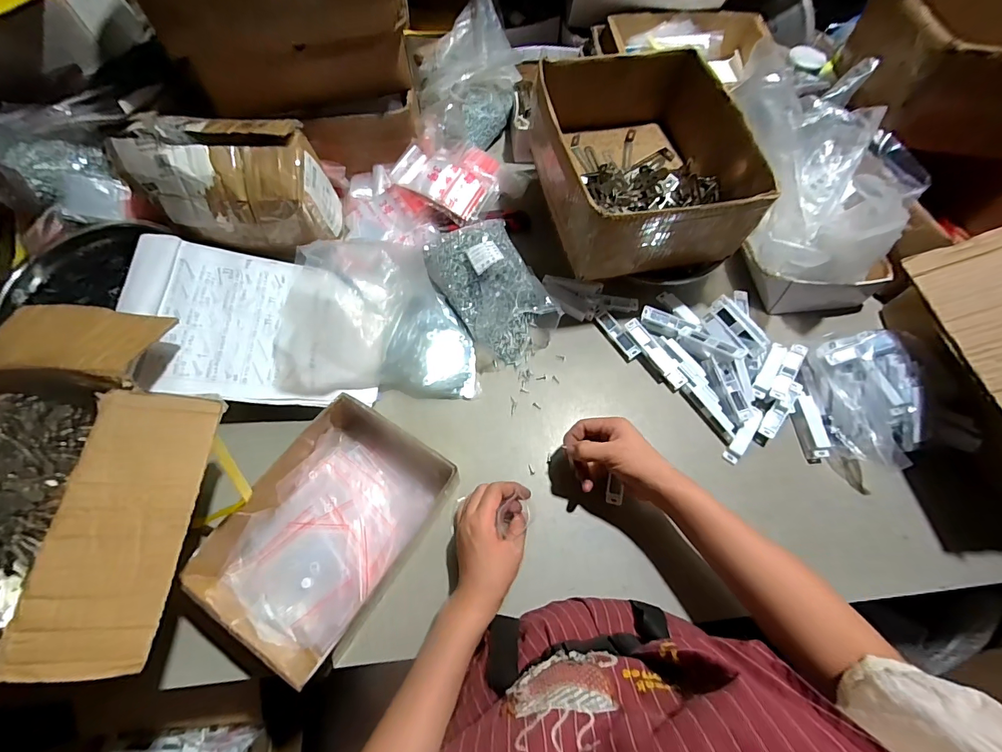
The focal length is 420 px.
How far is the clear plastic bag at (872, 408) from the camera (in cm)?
57.6
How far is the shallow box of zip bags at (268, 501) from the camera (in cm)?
48.3
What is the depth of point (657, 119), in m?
0.57
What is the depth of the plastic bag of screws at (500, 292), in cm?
63.4
